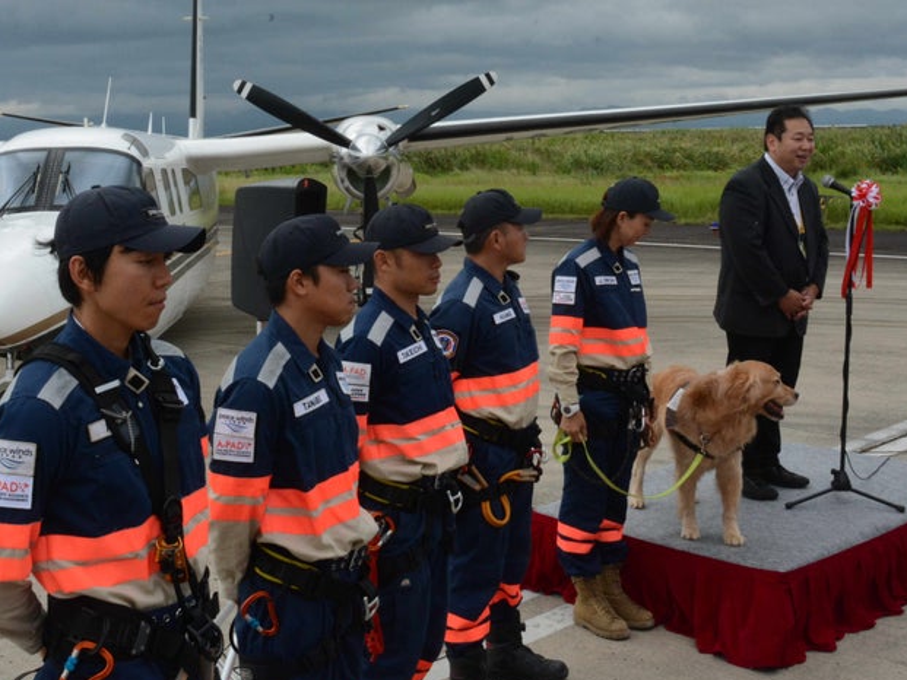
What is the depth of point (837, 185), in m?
6.578
